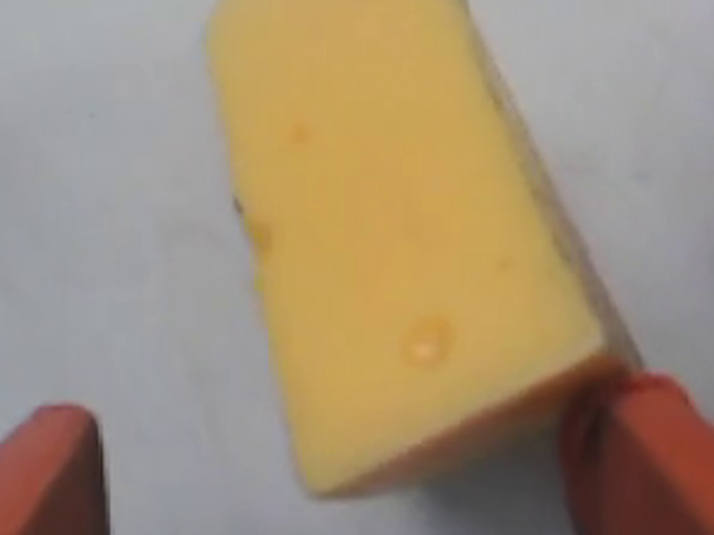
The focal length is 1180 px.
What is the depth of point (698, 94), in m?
0.147
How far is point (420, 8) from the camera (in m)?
0.122
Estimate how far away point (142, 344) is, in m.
0.162
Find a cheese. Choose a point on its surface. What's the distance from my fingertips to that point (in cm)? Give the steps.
Where the fingertips would meet: at (356, 494), depth ≈ 12.0 cm
Cheese: at (437, 315), depth ≈ 10.8 cm
Ahead = object depth − fingertip depth = 10.8 − 12.0 = -1.2 cm
Right of the fingertips ≈ 0.7 cm
Down from the fingertips ≈ -2.0 cm
Distance = √(ahead² + right² + down²) = √((-1.2)² + 0.7² + (-2.0)²) = 2.4 cm
